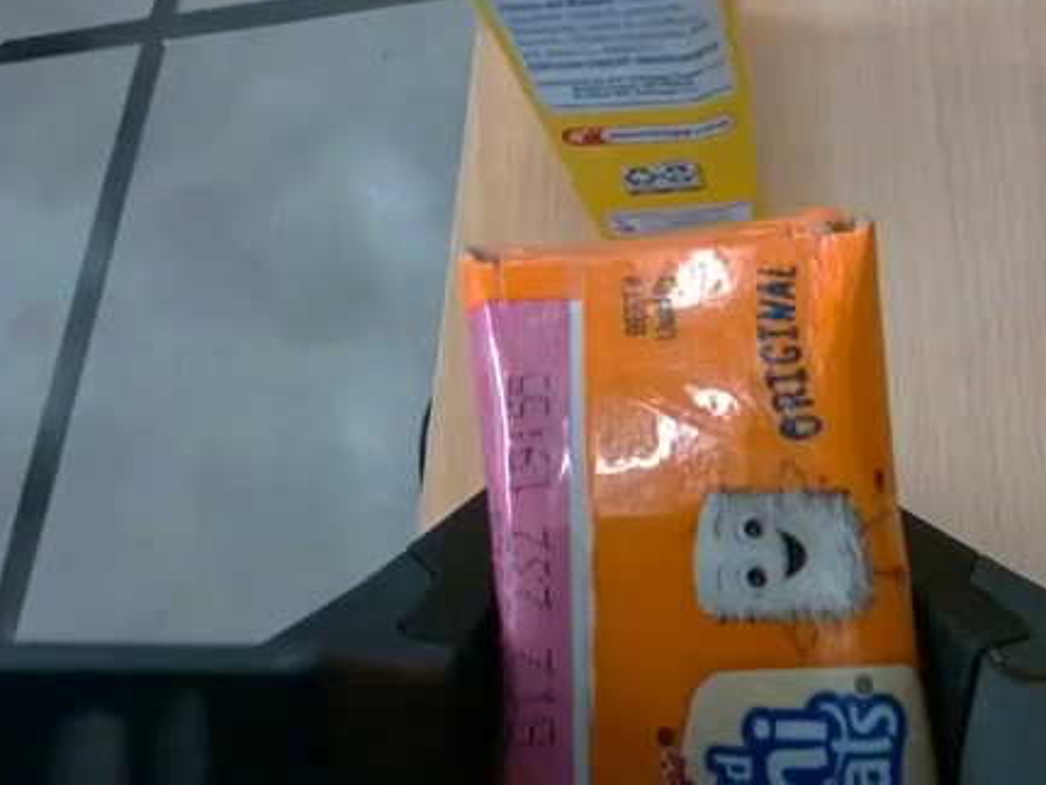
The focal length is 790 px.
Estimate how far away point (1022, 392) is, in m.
0.177
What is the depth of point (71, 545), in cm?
145.9
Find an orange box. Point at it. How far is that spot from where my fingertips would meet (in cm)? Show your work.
Where the fingertips would meet: pixel (679, 492), depth ≈ 11.0 cm
Orange box: pixel (701, 562), depth ≈ 6.5 cm
Ahead = object depth − fingertip depth = 6.5 − 11.0 = -4.5 cm
Right of the fingertips ≈ -0.2 cm
Down from the fingertips ≈ -0.2 cm
Straight-line distance = √(ahead² + right² + down²) = √((-4.5)² + (-0.2)² + (-0.2)²) = 4.5 cm
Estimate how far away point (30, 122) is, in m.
1.873
